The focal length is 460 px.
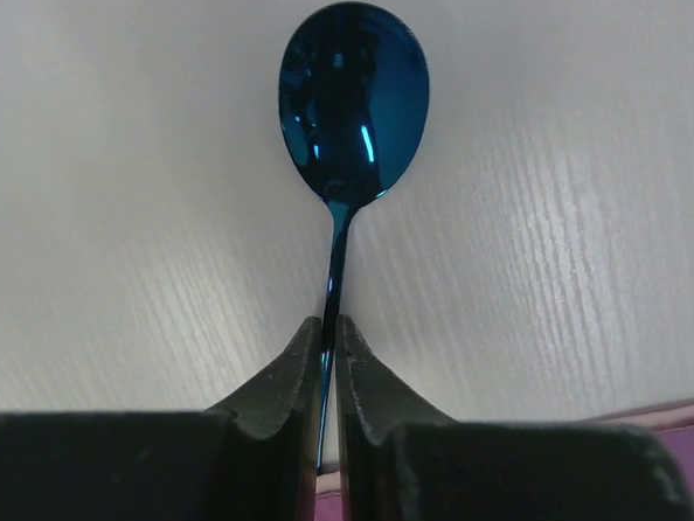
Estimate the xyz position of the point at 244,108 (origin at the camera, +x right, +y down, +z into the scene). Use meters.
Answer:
(-0.030, -0.045, 0.133)

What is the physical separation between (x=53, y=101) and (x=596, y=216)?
0.166 m

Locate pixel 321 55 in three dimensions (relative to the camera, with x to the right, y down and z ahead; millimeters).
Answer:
(-7, -53, 118)

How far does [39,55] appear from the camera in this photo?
0.437ft

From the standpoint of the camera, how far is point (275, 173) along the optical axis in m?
0.138

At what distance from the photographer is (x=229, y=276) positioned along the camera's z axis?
14.7 cm

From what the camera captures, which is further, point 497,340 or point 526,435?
point 497,340

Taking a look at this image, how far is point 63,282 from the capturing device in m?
0.153

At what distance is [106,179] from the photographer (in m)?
0.142

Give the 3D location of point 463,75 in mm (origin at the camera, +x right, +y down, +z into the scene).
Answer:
(32, -51, 126)

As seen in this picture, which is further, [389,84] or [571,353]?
[571,353]

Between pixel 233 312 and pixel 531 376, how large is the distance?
10.0 centimetres

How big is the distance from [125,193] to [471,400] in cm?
13.1

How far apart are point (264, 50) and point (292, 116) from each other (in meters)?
0.023

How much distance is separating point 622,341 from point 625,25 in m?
0.091

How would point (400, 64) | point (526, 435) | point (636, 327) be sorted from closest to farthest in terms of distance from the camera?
point (526, 435)
point (400, 64)
point (636, 327)

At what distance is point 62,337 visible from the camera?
0.521ft

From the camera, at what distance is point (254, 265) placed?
146 mm

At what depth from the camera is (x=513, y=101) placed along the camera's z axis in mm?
127

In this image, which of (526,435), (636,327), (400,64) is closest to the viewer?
(526,435)

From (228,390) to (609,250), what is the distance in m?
0.131

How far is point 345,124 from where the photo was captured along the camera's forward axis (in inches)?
4.84
